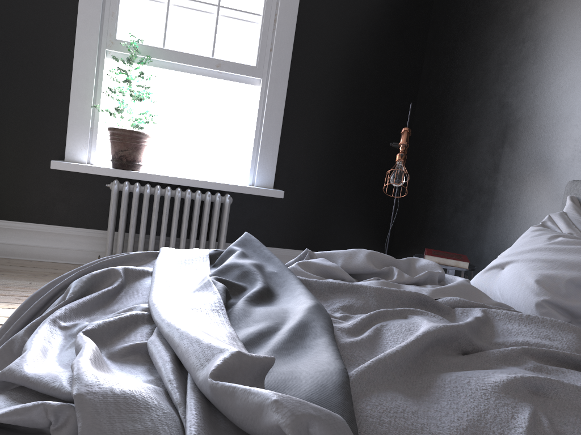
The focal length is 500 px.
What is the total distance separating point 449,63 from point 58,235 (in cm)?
386

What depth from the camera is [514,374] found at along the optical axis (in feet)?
4.20

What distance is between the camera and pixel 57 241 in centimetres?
449

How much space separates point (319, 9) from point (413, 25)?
98 cm

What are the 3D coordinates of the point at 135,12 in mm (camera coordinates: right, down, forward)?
(-1329, -1847, 4307)

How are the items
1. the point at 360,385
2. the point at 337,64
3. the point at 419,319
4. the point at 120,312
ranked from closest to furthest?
1. the point at 360,385
2. the point at 120,312
3. the point at 419,319
4. the point at 337,64

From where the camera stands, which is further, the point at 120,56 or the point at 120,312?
the point at 120,56

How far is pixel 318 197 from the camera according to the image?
5042 mm

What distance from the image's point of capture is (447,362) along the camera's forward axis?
139cm

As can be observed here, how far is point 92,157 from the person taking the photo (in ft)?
14.3

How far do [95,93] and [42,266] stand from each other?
155 cm

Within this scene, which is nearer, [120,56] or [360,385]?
[360,385]

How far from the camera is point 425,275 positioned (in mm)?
2188

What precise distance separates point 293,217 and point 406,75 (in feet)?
6.04

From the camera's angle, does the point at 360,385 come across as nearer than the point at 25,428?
No

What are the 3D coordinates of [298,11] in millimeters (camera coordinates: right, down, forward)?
(77, -2029, 4719)

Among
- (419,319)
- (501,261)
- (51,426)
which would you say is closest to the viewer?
(51,426)

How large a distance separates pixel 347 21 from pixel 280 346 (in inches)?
171

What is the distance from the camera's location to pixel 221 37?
4.51 meters

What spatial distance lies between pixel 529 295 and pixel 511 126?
1886 millimetres

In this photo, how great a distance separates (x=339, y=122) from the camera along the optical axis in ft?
16.3

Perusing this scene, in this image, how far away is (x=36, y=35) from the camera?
423 centimetres

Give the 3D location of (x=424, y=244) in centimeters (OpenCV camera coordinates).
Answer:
(125, 16, 469)
